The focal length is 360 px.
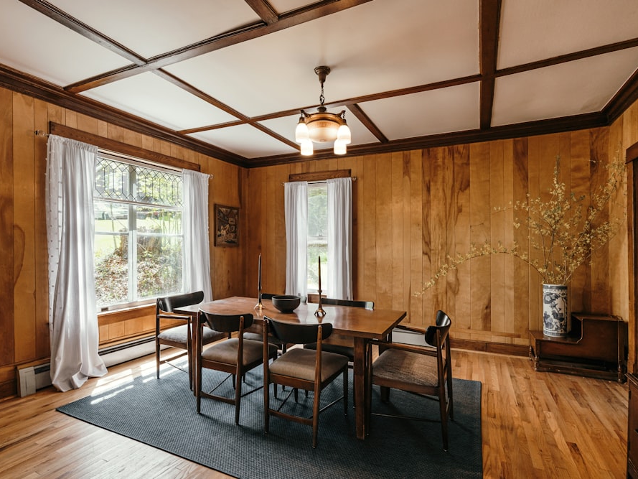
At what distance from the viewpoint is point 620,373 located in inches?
131

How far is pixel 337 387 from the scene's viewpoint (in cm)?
321

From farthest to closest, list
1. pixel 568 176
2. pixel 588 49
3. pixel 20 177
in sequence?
pixel 568 176 → pixel 20 177 → pixel 588 49

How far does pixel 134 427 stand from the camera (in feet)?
8.07

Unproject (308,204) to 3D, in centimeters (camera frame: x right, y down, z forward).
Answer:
(-15, -52, 523)

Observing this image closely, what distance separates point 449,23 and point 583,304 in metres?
3.35

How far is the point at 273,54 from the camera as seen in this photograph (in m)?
2.54

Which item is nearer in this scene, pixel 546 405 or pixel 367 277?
pixel 546 405

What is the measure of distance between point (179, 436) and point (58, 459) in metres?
0.67

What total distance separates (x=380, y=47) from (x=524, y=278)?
309cm

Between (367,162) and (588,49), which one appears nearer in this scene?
(588,49)

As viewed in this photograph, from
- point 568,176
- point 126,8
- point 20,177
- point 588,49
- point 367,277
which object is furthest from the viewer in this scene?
point 367,277

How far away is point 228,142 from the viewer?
473 centimetres

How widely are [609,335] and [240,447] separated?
349 cm

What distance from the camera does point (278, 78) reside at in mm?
2893

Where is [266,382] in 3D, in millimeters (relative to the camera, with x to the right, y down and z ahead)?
(-357, 972, 2425)

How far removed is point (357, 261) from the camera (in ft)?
16.1

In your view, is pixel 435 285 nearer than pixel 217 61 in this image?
No

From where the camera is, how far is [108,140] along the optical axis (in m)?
3.63

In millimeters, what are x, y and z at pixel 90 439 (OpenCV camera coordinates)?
(-1501, 1312, 2322)

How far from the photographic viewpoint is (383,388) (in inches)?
116

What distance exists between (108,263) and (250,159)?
2.64 meters

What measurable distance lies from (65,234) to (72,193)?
0.38 metres
